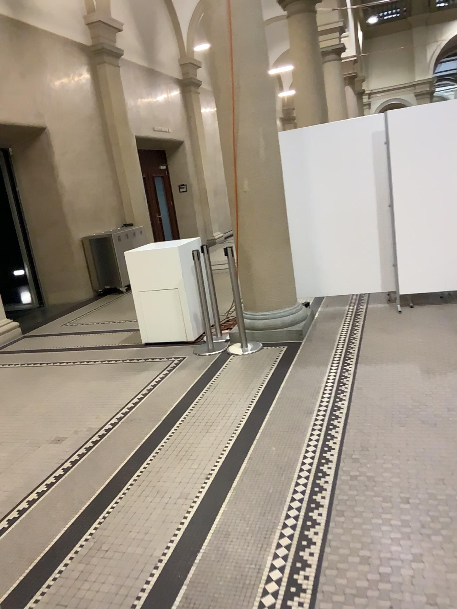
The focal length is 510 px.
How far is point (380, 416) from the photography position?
3.07 m

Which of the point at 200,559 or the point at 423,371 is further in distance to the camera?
the point at 423,371

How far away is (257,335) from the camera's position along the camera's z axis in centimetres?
490

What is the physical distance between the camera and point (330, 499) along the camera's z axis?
236 centimetres

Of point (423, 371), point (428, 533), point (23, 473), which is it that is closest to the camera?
point (428, 533)

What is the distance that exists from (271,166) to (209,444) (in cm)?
262

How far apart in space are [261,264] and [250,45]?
188 cm

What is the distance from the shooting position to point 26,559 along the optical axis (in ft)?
7.39

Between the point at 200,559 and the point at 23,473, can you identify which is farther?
the point at 23,473

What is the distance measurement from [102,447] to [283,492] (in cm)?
128

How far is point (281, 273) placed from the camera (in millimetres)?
4742

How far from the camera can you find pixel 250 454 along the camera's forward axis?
2.86 meters

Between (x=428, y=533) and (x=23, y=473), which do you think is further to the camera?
(x=23, y=473)

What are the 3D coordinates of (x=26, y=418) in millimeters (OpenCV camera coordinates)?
(-1518, 912, 3826)

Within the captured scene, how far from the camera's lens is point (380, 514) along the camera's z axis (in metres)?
2.22

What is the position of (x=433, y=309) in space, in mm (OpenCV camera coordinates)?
(2026, 113, 4992)

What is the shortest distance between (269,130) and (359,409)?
262 centimetres

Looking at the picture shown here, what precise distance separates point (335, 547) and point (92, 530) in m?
1.13

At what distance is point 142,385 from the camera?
162 inches

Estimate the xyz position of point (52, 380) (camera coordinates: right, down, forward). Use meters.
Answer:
(-1.58, 0.75, 4.58)

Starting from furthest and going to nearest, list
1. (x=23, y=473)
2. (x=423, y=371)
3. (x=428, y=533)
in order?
(x=423, y=371), (x=23, y=473), (x=428, y=533)

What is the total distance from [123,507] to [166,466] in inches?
14.9

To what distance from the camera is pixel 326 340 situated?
459 centimetres
